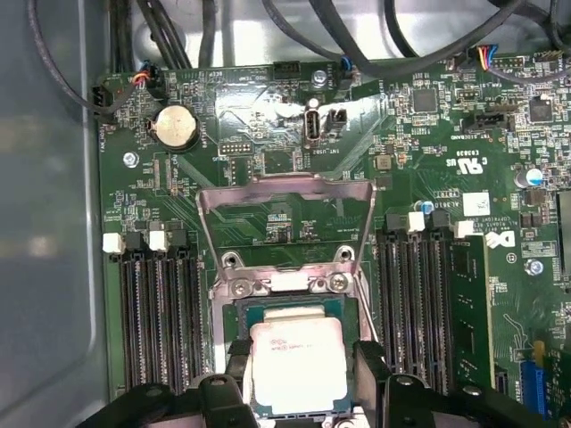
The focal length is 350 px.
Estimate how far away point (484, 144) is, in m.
0.176
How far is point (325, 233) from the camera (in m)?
0.174
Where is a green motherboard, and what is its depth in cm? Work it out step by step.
Position in the image: (449, 140)
Edges: (121, 238), (564, 238)
Size in the image = 564 - 121 = 443 px
Actual size ≈ 21.3 cm
Distance = focal length * actual size / size in the image = 350 * 21.3 / 443 = 16.8 cm
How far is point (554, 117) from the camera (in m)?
0.176
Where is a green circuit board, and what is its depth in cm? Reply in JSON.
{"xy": [417, 137], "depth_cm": 17.6}
